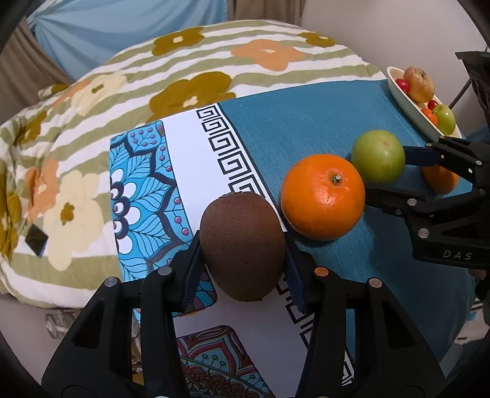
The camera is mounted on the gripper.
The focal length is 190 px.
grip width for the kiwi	4.4 cm.
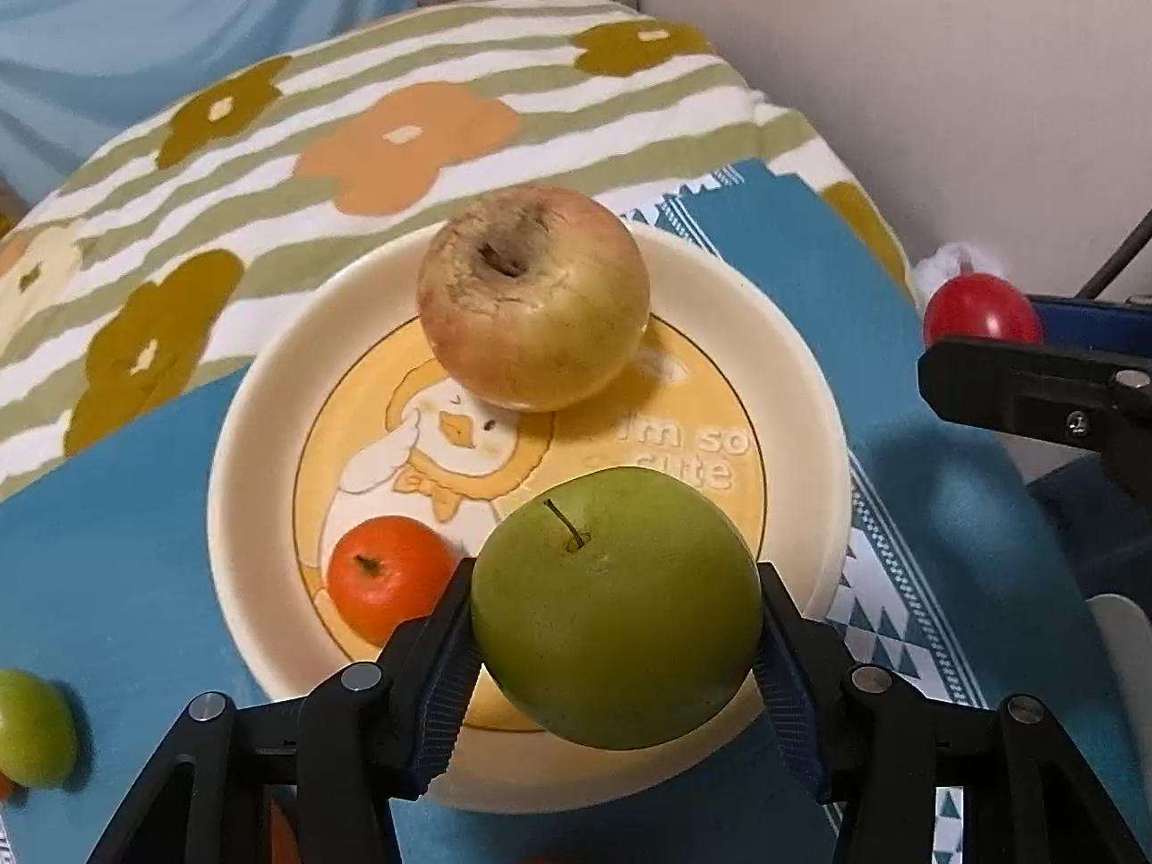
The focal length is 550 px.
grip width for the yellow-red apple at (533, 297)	6.5 cm.
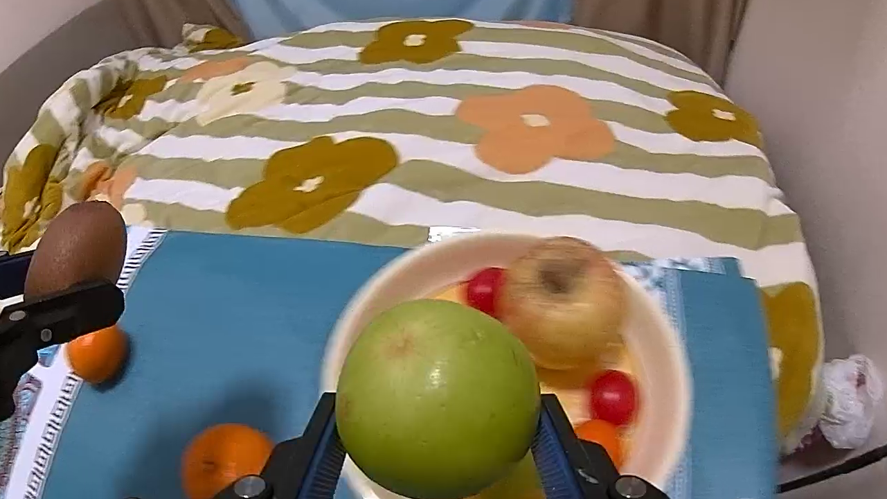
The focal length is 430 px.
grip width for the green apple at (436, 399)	4.8 cm.
